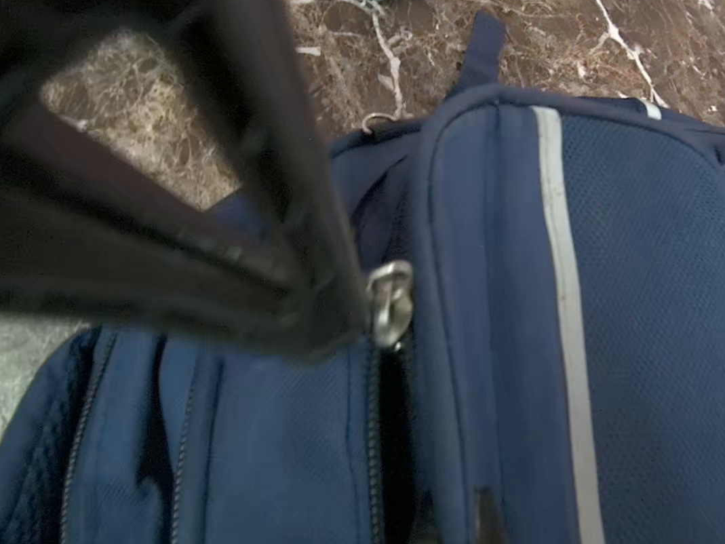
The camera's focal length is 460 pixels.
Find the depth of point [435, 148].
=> 10.6 centimeters.
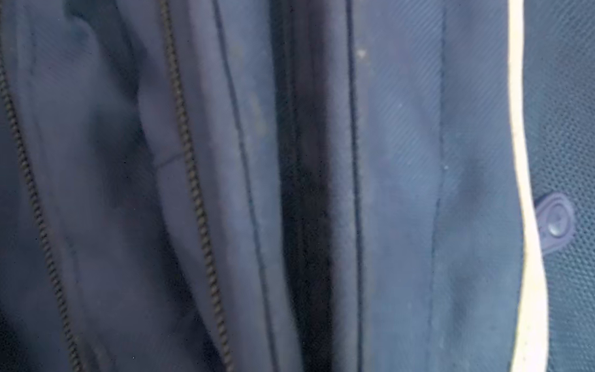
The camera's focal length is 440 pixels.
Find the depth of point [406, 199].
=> 8.8 centimeters.
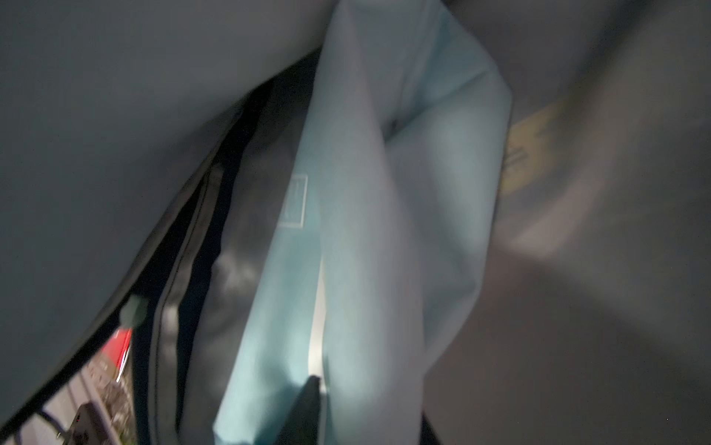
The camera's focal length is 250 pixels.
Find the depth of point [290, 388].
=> 8.3 centimeters.
